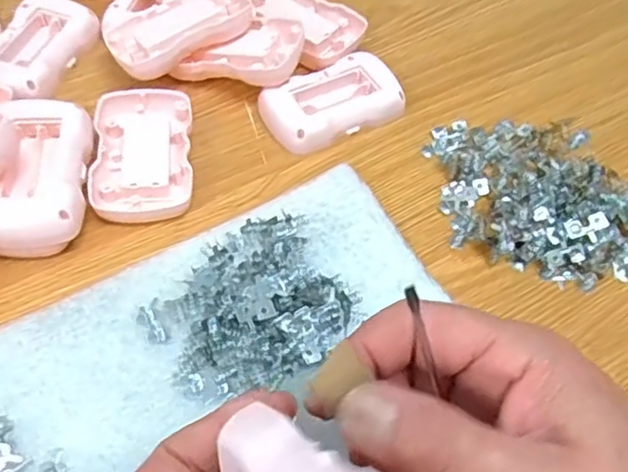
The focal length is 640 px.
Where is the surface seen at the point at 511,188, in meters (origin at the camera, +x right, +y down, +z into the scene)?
(0.115, -0.027, 0.373)

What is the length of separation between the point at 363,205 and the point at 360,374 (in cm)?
16.3

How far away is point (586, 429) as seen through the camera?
7.35 inches

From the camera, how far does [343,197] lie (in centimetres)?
36.2

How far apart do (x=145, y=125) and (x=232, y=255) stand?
112mm

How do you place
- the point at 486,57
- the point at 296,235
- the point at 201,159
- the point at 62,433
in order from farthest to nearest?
the point at 486,57 > the point at 201,159 > the point at 296,235 > the point at 62,433

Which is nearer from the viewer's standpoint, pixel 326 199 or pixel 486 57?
pixel 326 199

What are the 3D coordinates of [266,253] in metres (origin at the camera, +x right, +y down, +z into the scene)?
(-0.024, 0.009, 0.324)

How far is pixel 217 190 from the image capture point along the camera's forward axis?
370 mm

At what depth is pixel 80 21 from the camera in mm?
420

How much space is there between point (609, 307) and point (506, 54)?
205 mm

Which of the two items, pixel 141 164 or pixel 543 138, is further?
pixel 543 138

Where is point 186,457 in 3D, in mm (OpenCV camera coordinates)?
(-43, 75, 217)

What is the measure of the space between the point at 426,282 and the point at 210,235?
116 millimetres

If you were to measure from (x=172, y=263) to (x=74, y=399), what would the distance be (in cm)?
8.0

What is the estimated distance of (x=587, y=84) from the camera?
0.445 m

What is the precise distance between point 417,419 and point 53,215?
0.691 ft

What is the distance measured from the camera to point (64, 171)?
0.330m

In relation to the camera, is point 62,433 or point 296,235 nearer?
point 62,433

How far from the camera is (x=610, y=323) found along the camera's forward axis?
0.340 meters

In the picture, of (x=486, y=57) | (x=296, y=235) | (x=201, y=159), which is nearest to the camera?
(x=296, y=235)

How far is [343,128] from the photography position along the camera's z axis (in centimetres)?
39.2

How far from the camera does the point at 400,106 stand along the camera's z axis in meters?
0.408
